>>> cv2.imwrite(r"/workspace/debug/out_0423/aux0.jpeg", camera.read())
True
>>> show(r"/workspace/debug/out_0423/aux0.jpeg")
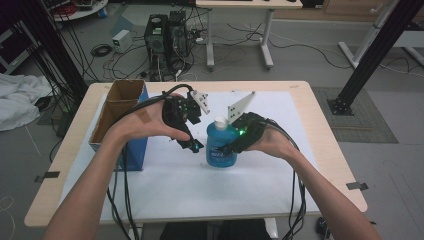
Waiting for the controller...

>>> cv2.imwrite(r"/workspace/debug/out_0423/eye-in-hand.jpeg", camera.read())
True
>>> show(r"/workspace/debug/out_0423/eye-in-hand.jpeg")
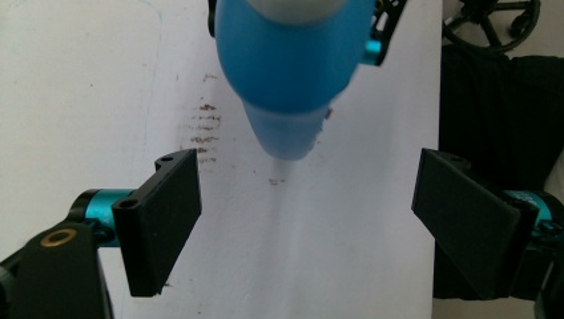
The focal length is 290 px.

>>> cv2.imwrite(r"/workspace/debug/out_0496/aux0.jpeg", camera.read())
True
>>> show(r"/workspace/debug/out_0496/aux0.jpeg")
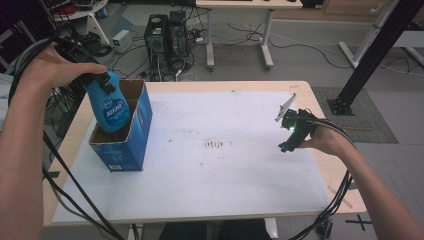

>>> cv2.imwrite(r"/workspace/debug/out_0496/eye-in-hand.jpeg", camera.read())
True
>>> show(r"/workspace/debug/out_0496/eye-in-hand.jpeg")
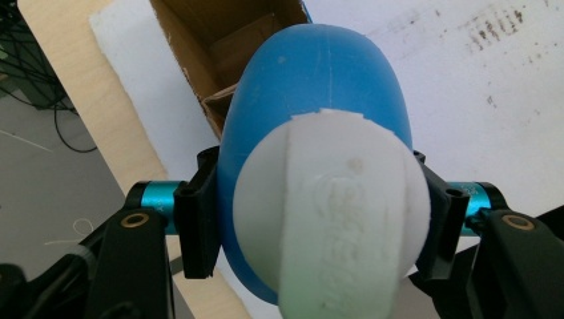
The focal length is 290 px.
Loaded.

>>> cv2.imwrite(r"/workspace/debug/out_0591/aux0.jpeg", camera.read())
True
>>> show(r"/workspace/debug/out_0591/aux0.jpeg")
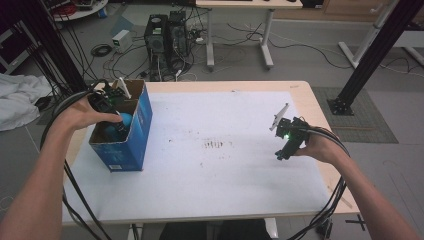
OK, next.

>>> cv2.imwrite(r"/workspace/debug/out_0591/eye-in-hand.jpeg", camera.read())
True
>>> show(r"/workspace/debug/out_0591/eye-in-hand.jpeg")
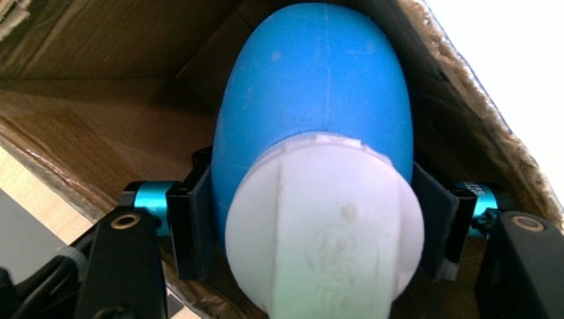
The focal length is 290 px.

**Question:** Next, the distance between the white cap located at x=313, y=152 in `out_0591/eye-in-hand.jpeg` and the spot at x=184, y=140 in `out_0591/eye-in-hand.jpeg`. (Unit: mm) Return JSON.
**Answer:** {"answer_mm": 116}

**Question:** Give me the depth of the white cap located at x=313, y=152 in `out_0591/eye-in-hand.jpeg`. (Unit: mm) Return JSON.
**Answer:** {"answer_mm": 58}

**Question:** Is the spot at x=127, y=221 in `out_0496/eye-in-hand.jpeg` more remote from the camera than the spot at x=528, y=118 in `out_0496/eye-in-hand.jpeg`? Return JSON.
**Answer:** {"answer": false}

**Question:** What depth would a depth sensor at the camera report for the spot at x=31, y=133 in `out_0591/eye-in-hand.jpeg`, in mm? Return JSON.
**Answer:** {"answer_mm": 77}

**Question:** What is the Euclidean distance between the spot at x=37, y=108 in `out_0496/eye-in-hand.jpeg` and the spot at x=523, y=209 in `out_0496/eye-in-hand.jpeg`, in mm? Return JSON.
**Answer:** {"answer_mm": 1603}

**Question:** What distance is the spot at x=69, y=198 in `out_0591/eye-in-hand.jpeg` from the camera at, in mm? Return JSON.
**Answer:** {"answer_mm": 78}

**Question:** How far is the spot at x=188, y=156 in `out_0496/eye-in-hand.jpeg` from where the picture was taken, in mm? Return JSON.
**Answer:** {"answer_mm": 391}

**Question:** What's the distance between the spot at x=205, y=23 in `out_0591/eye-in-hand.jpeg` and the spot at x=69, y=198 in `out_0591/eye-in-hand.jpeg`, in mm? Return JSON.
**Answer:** {"answer_mm": 149}

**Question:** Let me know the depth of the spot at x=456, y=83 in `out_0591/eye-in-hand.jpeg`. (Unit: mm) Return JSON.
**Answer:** {"answer_mm": 69}

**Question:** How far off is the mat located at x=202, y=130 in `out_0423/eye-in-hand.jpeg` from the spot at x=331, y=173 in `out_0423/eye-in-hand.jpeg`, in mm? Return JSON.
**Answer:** {"answer_mm": 138}

